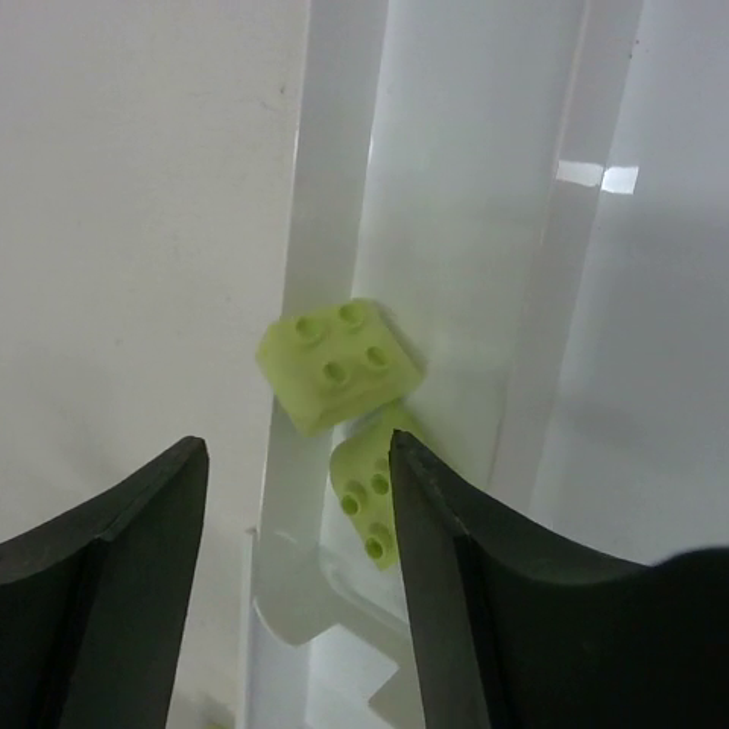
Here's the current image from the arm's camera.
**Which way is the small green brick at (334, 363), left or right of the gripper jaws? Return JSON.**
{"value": "right"}

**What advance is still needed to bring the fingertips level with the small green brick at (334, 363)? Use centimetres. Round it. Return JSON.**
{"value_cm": 4}

